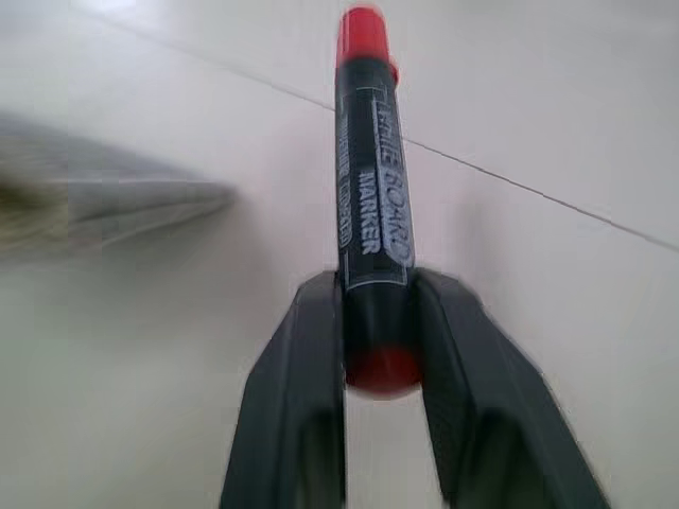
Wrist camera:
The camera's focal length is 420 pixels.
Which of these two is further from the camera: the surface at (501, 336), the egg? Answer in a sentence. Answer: I'd need a view that shows the egg, and this one doesn't.
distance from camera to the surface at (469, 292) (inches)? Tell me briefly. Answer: Depth: 3.1 in.
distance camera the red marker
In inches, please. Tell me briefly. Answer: 3.8 in, roughly.
